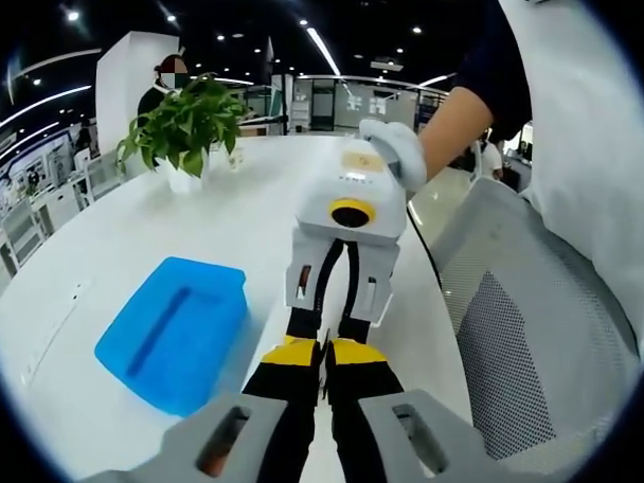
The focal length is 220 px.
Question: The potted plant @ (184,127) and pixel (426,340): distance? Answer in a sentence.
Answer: The distance is about 57.9 centimeters.

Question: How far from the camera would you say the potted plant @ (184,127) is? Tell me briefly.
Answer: Depth: 37.9 centimeters.

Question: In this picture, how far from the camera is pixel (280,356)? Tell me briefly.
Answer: Somewhere near 8.8 centimeters.

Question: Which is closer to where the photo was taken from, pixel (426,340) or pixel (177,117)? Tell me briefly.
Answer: Pixel (426,340), I think.

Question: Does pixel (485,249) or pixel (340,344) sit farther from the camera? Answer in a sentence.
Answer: My answer is pixel (485,249).

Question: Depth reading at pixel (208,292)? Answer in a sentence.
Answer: The camera is 25.1 centimeters from pixel (208,292).

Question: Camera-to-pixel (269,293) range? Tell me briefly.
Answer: Around 27.3 centimeters.

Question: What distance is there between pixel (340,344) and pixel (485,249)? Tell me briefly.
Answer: approx 27.0 centimeters

